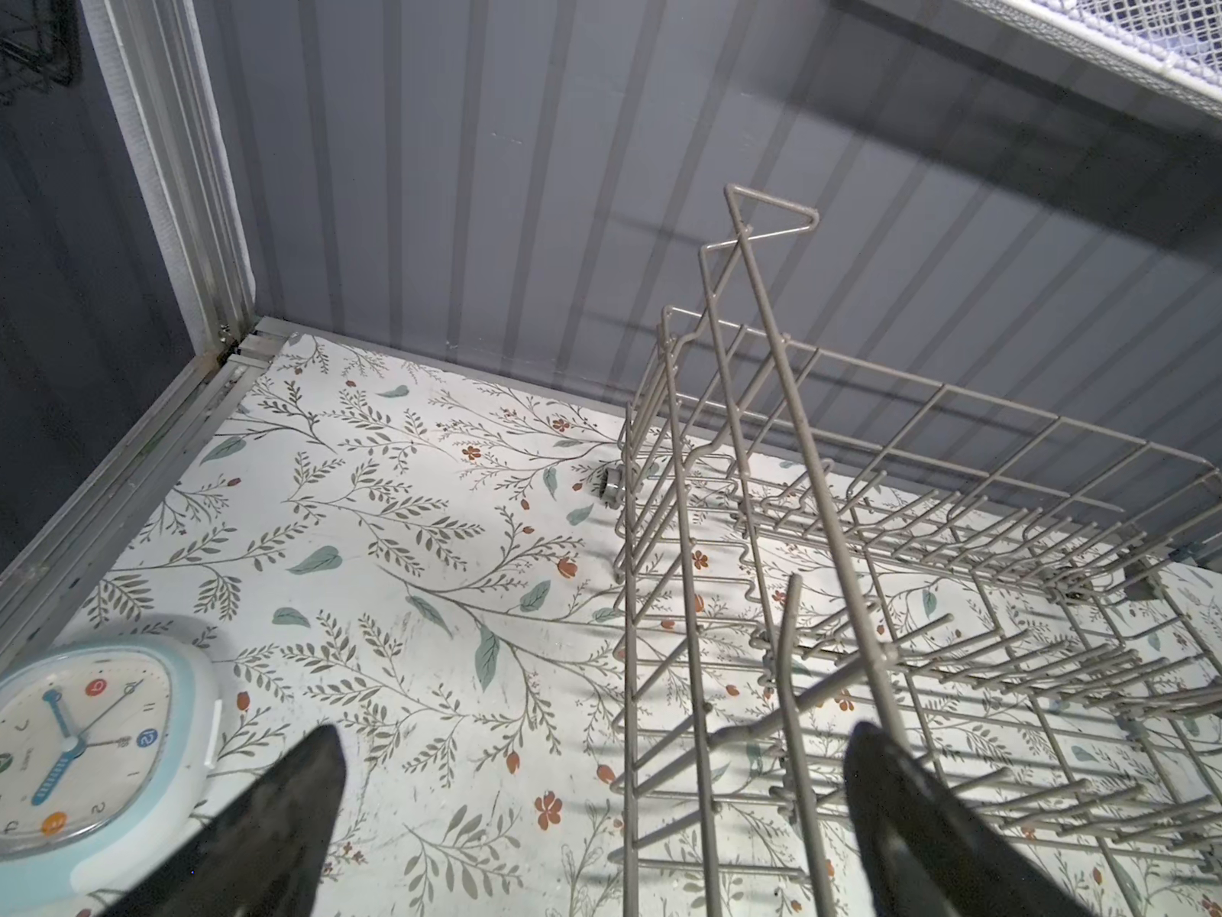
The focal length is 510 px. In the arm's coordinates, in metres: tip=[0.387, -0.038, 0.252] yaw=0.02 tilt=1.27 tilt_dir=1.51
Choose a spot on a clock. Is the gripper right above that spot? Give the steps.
Clock: pixel (66, 781)
Going straight down, the gripper lands: below the picture
Gap right in the picture: about -0.187 m
Gap up in the picture: about 0.039 m
Picture right, in the arm's axes = (cos(yaw), sin(yaw)) = (cos(0.02), sin(0.02)) = (1.000, 0.020)
Picture up, in the arm's axes = (-sin(yaw), cos(yaw)) = (-0.020, 1.000)
Move = gap right * picture right + gap up * picture up = -0.187 * (1.000, 0.020) + 0.039 * (-0.020, 1.000) = (-0.188, 0.035) m
Goal = tip + move = (0.387, -0.038) + (-0.188, 0.035) = (0.199, -0.003) m
Distance to move = sqrt((-0.188)^2 + 0.035^2) = 0.191 m
Lined up (within 0.02 m)? 0.191 >= 0.02, so no
